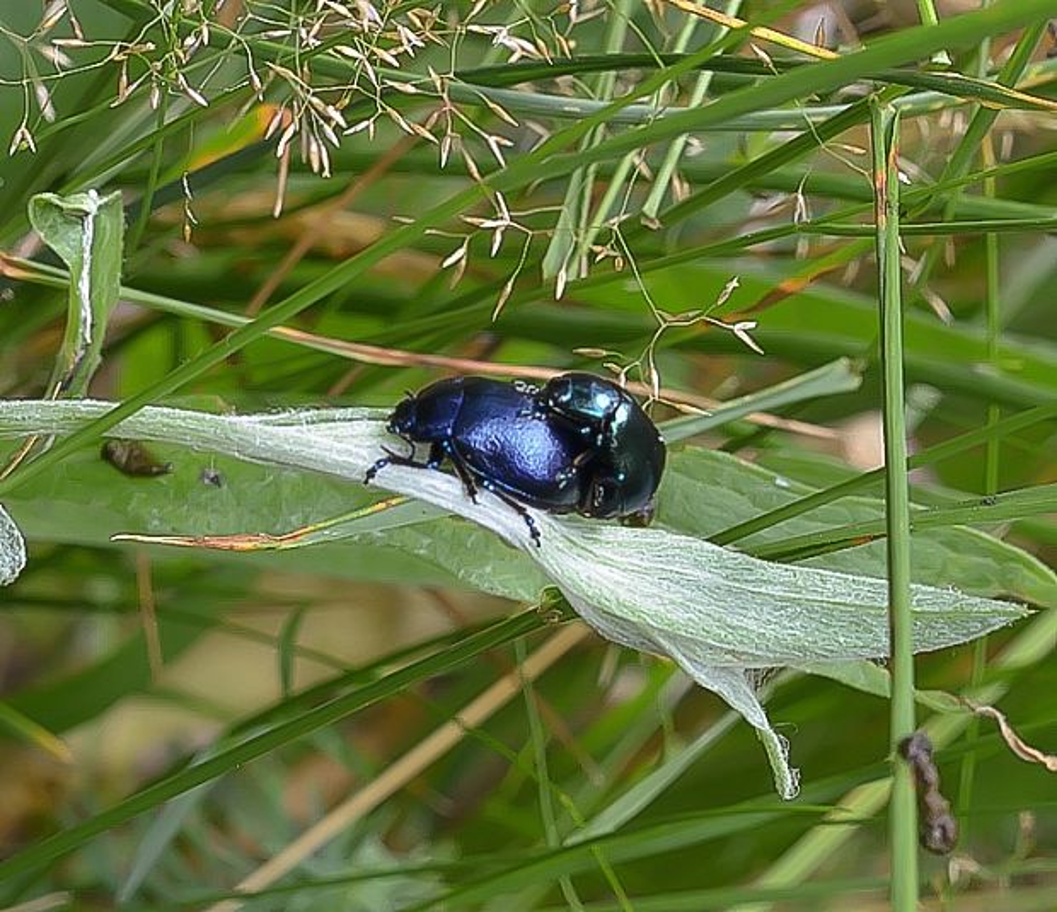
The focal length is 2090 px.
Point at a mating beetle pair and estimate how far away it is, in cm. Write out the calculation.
Location: (539, 442)
Endpoints: (389, 418), (662, 466)
Size in pixels = √((662 - 389)² + (466 - 418)²) = 277 px
Actual size ≈ 1.2 cm
Distance from the camera = focal length × actual size / size in pixels = 2090 × 1.2 / 277 = 9.1 cm
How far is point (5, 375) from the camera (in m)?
0.118
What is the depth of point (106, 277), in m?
0.089
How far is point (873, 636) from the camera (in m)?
0.077
